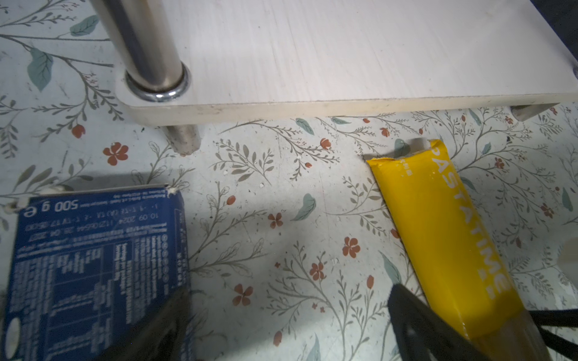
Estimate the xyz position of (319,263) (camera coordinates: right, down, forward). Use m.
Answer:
(0.024, 0.062, 0.161)

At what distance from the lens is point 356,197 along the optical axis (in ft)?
0.622

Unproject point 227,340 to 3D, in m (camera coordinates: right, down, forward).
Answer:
(-0.040, 0.097, 0.131)

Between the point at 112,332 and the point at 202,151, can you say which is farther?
the point at 202,151

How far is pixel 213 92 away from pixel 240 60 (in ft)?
0.097

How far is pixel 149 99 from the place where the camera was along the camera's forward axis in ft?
0.338

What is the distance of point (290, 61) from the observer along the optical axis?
0.136 metres

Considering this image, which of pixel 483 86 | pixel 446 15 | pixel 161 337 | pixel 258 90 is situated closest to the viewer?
pixel 161 337

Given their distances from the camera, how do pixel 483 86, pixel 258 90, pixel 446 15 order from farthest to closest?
pixel 446 15 → pixel 483 86 → pixel 258 90

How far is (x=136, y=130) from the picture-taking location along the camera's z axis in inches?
6.33

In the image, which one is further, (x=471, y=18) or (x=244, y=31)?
(x=471, y=18)

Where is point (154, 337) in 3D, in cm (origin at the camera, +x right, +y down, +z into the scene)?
(-4.7, 5.1, 7.0)

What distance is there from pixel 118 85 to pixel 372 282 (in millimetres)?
209

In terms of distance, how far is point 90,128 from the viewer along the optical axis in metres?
0.153

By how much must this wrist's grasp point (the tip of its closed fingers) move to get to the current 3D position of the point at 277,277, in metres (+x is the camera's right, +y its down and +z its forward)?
(-0.009, 0.017, 0.055)

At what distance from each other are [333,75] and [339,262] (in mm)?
134

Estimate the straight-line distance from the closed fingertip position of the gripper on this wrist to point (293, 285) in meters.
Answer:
0.060

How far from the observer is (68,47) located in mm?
169

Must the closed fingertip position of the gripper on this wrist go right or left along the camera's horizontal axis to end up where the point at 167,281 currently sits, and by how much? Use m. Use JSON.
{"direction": "left", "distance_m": 0.064}

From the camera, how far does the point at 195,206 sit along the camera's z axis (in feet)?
0.500

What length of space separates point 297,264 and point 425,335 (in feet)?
0.312

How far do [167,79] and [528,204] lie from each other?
386mm

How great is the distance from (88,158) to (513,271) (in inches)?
15.45

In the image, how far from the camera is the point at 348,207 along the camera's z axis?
18.4 cm

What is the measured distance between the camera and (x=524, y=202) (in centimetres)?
24.4

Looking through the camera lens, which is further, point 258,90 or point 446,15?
point 446,15

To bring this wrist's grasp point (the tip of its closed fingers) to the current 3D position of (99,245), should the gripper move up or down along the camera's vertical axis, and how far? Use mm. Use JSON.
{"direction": "up", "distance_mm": 19}
